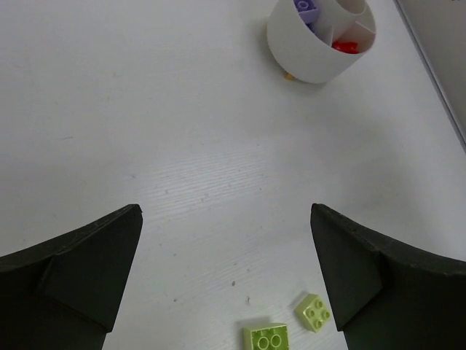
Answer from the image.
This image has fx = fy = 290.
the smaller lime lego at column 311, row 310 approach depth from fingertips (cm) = 1.1
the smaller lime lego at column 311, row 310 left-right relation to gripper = right
